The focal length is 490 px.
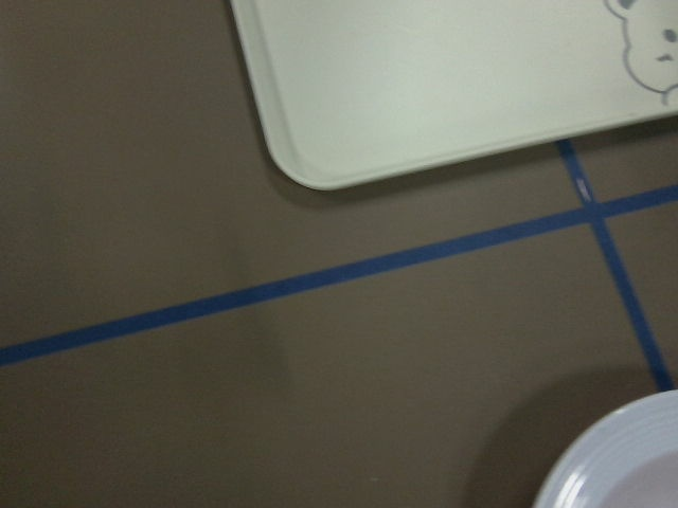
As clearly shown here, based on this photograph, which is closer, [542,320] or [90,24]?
[542,320]

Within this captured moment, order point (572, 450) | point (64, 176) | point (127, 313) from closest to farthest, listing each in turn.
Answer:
point (572, 450) < point (127, 313) < point (64, 176)

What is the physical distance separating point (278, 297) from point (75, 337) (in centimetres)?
12.1

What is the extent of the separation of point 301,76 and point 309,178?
77 mm

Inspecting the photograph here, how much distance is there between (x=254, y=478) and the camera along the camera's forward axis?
27.2 centimetres

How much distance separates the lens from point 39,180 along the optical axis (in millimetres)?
313

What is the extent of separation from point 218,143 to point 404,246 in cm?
13.6

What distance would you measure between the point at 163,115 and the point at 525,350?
27.1 centimetres

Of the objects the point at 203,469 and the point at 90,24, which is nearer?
the point at 203,469

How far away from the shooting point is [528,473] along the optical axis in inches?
10.59

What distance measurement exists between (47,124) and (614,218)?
370 millimetres

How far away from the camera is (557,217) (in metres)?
0.308

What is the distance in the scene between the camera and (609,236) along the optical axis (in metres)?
0.305

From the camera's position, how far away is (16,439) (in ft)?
0.907

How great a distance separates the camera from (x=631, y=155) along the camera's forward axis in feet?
1.045

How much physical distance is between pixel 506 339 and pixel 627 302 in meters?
0.078

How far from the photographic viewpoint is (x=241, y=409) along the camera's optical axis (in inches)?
11.06

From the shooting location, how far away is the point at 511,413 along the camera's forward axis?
0.278 meters

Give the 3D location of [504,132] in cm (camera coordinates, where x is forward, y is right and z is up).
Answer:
(31.8, 10.7, 8.0)

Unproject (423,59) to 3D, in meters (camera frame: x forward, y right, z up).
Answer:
(0.333, 0.056, 0.133)

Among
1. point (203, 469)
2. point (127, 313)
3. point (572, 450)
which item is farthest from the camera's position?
point (127, 313)

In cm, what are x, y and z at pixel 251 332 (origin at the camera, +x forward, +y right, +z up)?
(29.1, -5.2, -4.5)

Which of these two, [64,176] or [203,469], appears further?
[64,176]
